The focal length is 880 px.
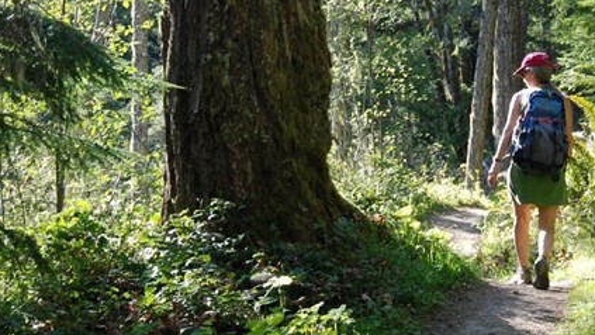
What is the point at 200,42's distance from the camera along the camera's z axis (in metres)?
7.28

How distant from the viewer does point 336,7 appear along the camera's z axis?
2279cm

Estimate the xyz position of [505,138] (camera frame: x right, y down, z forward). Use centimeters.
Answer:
(192, -27, 805)

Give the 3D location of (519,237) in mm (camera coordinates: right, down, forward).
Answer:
(2045, 641, 8033)

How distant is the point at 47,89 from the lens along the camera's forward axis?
6.08 meters

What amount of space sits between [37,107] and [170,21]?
2742mm

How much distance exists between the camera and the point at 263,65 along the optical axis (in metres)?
7.25

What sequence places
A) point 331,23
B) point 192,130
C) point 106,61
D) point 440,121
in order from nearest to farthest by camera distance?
1. point 106,61
2. point 192,130
3. point 331,23
4. point 440,121

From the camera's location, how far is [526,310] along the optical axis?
727 cm

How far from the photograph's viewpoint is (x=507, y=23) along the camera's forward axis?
19.0 m

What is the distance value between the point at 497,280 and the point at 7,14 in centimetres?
539

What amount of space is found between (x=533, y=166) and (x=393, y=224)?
1855 mm

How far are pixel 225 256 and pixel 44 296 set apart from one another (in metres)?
1.45

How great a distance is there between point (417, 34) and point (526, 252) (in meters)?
27.0

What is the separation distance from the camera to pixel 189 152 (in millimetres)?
7392

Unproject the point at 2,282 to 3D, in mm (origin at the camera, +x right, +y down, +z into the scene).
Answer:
(-2122, 824, 6410)

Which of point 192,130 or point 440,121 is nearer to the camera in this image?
point 192,130

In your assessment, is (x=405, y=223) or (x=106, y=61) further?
(x=405, y=223)

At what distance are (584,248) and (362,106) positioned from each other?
17.3 m

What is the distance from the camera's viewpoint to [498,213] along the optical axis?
38.3ft

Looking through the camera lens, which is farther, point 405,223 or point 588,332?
point 405,223

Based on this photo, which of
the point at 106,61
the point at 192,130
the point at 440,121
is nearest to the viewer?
the point at 106,61

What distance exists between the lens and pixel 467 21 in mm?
31554
